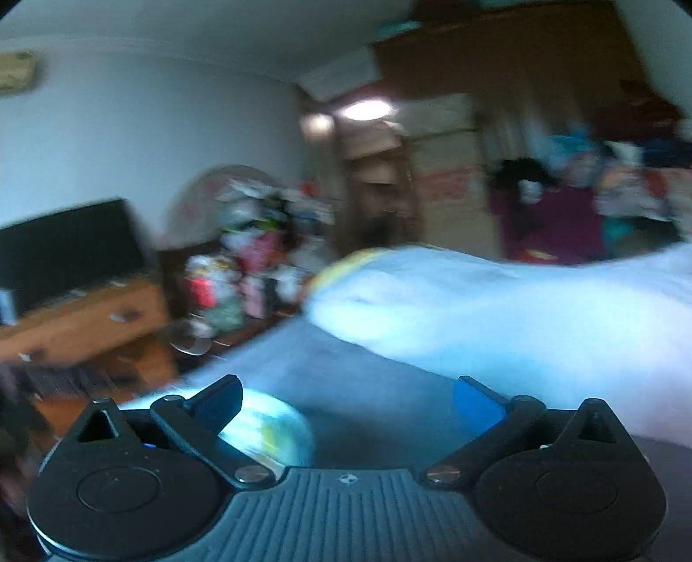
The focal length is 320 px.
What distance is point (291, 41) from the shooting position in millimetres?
2120

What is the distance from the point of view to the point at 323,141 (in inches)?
108.97

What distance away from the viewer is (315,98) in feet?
8.962

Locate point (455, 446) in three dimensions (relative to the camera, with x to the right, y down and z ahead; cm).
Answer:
(15.9, 23.7, 41.1)

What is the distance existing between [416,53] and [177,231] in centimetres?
205.6

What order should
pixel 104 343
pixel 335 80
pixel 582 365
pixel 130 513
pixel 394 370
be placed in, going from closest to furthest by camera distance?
1. pixel 130 513
2. pixel 582 365
3. pixel 394 370
4. pixel 104 343
5. pixel 335 80

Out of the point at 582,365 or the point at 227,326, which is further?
the point at 227,326

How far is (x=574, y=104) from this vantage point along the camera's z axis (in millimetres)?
1437

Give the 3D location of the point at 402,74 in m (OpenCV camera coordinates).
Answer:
(0.403, -1.509, 2.010)

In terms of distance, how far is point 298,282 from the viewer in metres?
2.084

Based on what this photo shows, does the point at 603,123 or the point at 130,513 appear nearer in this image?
the point at 130,513

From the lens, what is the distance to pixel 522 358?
1.614ft

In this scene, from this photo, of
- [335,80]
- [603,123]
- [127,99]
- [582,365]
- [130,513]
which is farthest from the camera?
[335,80]

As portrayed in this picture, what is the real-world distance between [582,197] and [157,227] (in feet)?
7.856

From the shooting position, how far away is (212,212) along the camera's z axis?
2.076 m

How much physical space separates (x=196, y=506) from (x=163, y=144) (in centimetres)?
233.0

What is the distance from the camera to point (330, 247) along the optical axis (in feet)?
8.117

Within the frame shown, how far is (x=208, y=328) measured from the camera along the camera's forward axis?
5.218ft

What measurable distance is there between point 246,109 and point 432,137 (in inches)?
62.82

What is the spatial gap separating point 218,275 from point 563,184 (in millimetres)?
1912

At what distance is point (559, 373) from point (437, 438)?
0.225m

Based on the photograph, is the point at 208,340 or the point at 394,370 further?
the point at 208,340

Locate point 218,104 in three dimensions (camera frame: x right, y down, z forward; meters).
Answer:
(-0.993, -1.399, 2.163)
